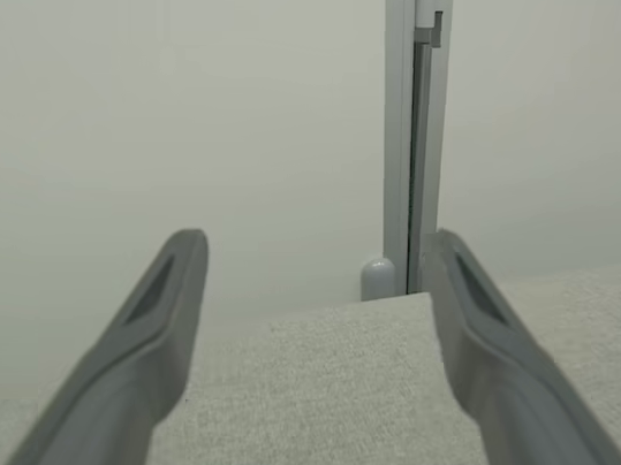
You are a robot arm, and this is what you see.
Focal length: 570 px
Weighing point (x=53, y=448) against point (x=414, y=254) for camera distance, the nearer is point (x=53, y=448).
Depth comparison of point (x=108, y=79) and point (x=607, y=126): the farther is point (x=607, y=126).
The vector from point (x=607, y=126) to point (x=284, y=248) has a length of 38.5 centimetres.
Point (x=284, y=248) appears at a camera distance of 59.5 centimetres.
The distance from the camera to point (x=603, y=18) is 55.9 centimetres.
The range from the camera to point (x=266, y=121) is 53.7 centimetres.
A straight line from point (x=266, y=121) to point (x=108, y=79) would be 14.5 centimetres long.
